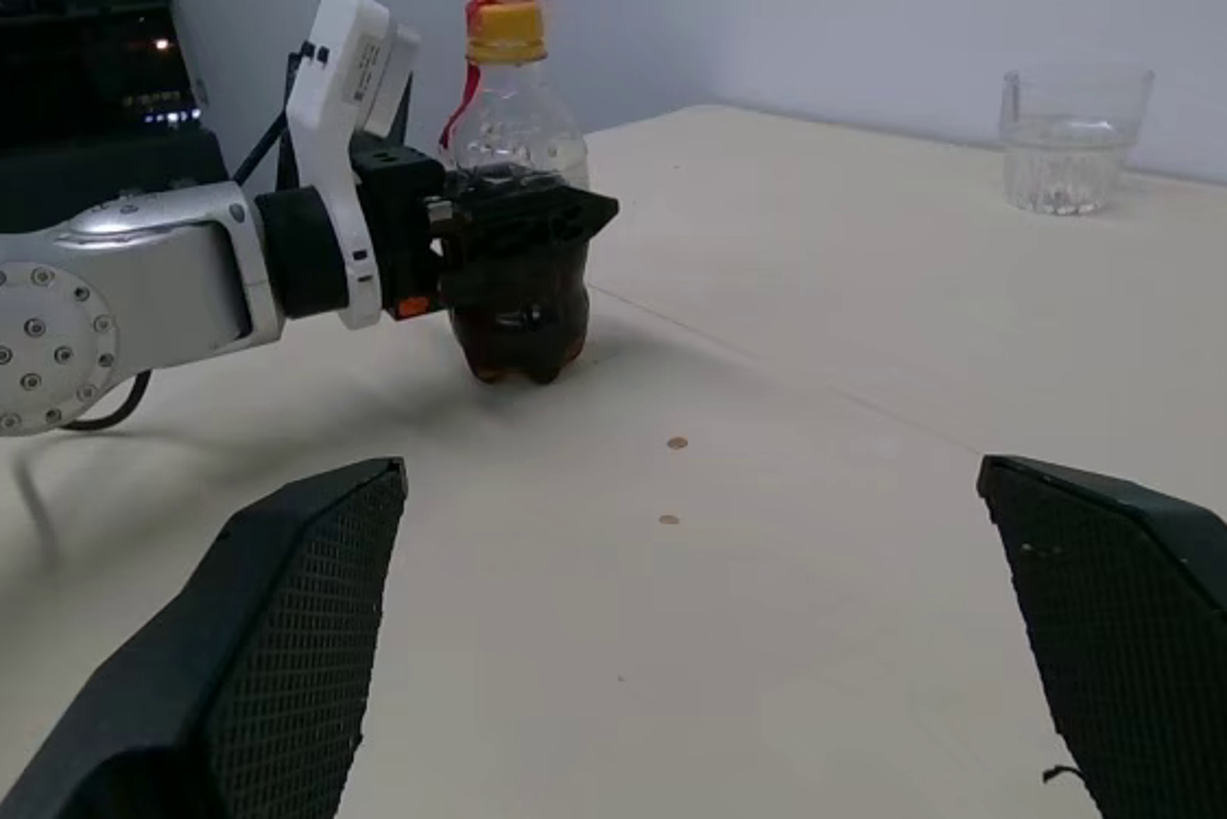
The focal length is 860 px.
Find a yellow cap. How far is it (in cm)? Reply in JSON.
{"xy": [503, 25], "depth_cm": 35.1}
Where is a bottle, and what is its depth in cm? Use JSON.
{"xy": [514, 129], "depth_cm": 36.6}
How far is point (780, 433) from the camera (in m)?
0.344
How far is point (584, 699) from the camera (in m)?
0.228
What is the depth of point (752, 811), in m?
0.195
